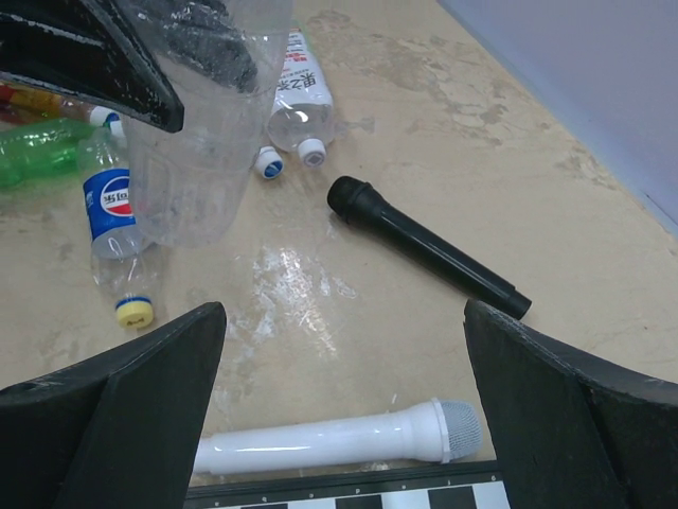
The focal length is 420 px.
If the white cap at (311, 151) started tipping sideways toward the white microphone at (436, 429), which side of the white cap at (311, 151), right or left as the camera sees it, would need a brace? Right
Putting the white microphone at (436, 429) into the spot the white cap at (311, 151) currently occupies means moving it which way in the image, right or left? Left
